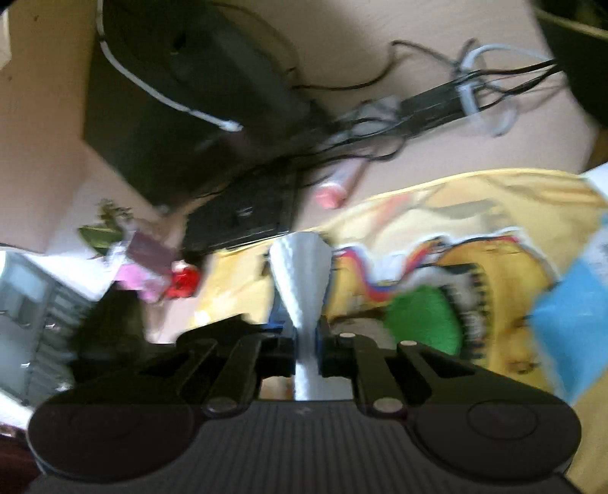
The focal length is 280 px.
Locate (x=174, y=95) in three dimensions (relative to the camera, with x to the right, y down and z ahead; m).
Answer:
(-0.201, -0.245, 0.346)

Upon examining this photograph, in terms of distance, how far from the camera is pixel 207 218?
601 mm

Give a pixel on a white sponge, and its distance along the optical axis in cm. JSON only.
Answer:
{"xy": [302, 276], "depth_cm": 14.8}

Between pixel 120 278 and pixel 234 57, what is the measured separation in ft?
1.955

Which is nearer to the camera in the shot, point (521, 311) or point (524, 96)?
point (521, 311)

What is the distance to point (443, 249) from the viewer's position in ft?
0.772

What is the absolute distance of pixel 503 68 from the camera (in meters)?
0.249

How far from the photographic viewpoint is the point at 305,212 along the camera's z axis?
0.428 meters

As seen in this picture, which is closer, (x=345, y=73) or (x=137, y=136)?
(x=345, y=73)

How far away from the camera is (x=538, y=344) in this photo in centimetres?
12.0

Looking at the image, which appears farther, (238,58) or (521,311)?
(238,58)

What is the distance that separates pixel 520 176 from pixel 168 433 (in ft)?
0.970

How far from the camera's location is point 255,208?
0.465 metres

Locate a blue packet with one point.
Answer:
(574, 323)

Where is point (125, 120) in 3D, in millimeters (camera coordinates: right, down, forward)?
(-375, -280, 444)

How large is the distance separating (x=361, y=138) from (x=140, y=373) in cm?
41.7

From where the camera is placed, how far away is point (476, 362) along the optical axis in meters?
0.165

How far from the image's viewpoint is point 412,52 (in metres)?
0.304

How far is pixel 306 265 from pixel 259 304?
9.50 inches
